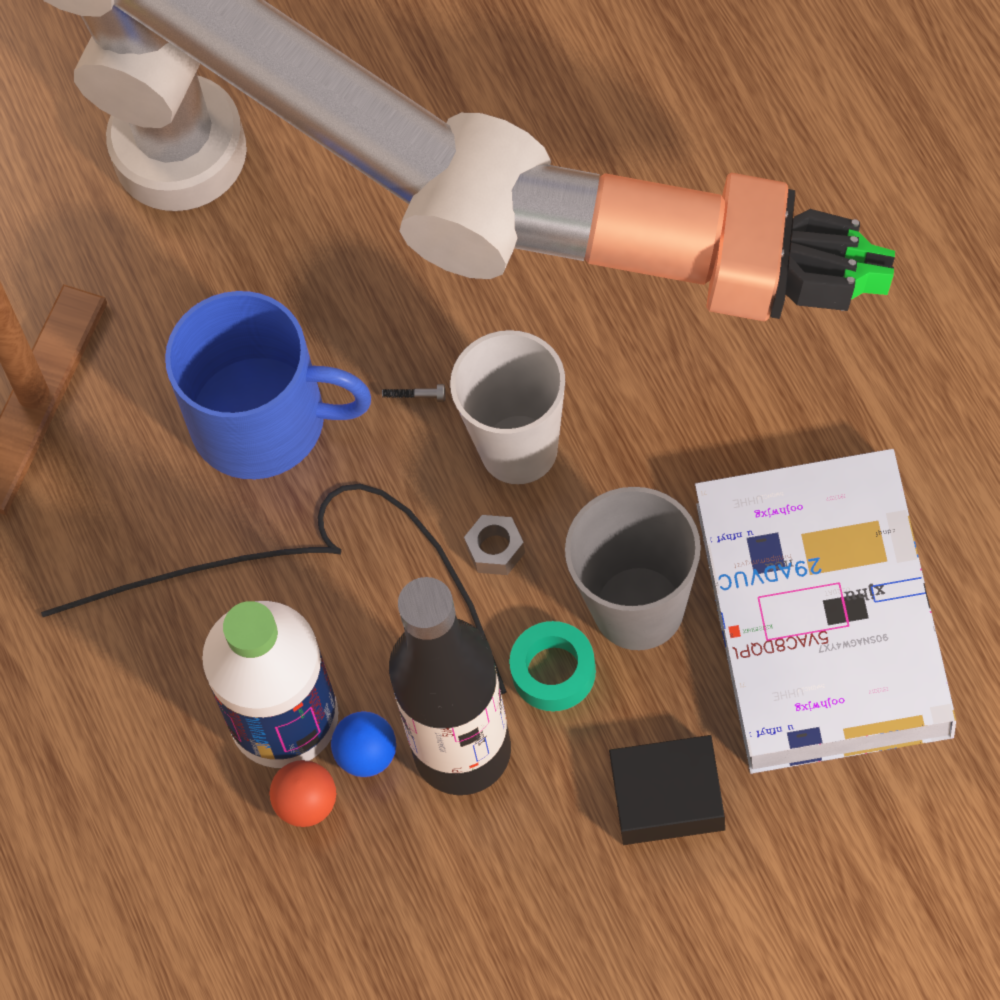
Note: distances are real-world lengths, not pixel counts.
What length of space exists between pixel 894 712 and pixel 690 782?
0.128m

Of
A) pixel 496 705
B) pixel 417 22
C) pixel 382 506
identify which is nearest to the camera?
pixel 496 705

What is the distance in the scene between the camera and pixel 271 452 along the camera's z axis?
2.085 meters

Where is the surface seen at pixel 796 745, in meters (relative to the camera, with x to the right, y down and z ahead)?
(0.176, 0.145, 1.981)

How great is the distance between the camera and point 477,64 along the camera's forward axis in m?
2.229

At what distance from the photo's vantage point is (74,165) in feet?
7.286

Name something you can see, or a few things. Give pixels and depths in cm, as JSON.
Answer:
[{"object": "ball", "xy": [363, 744], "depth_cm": 199.5}]

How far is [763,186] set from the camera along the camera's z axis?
6.537 feet

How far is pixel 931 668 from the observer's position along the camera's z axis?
6.545 ft

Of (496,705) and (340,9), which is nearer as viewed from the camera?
(496,705)

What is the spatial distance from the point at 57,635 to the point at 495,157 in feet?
1.357

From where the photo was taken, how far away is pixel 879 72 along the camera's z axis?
7.227 ft

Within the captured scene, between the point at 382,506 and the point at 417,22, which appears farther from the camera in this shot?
the point at 417,22

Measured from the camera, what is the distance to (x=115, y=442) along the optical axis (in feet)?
6.999

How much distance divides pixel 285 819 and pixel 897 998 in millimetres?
376

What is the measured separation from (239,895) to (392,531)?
25.2cm

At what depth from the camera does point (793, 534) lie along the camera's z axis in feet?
6.685

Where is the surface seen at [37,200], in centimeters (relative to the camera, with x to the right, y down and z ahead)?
(-30.6, -19.8, 221.2)
